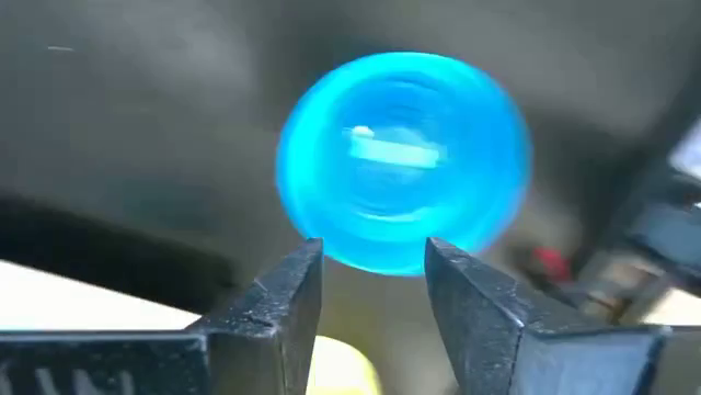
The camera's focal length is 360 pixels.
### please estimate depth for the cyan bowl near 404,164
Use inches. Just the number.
8.6

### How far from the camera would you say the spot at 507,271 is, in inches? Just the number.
10.2

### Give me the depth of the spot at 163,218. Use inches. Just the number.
9.5

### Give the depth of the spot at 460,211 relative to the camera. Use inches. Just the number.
8.4

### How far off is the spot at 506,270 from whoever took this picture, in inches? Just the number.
10.2

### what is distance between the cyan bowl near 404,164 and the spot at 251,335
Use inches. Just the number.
7.0

